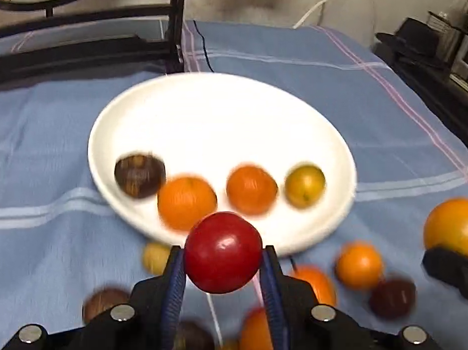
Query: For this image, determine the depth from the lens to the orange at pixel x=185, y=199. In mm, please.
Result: Its depth is about 218 mm.
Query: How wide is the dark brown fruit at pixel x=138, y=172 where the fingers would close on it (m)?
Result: Something like 0.043 m.
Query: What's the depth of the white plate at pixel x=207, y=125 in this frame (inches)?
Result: 13.5 in or so.
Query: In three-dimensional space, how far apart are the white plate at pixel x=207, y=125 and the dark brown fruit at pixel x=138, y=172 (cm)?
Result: 12.5 cm or so.
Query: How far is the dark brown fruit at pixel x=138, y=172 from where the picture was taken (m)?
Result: 0.242 m.
